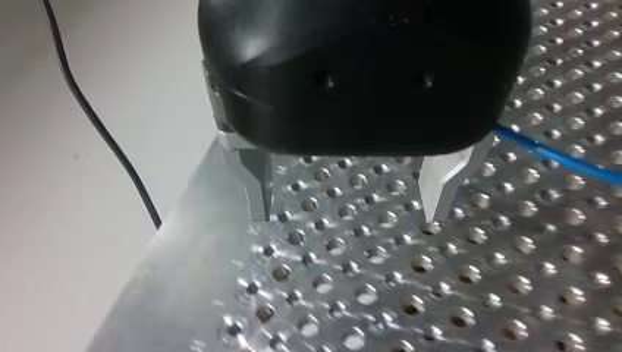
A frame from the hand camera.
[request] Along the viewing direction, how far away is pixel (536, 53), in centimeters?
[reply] Roughly 27.2 centimeters.
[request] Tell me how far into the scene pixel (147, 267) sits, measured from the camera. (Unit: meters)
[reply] It's 0.220 meters away.
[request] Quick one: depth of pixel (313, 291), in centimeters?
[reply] Approximately 20.1 centimeters.
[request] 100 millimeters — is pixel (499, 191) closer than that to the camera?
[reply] Nope
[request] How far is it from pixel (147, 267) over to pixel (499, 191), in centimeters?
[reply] About 17.6 centimeters, straight-line.
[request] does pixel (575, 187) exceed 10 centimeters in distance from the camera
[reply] Yep
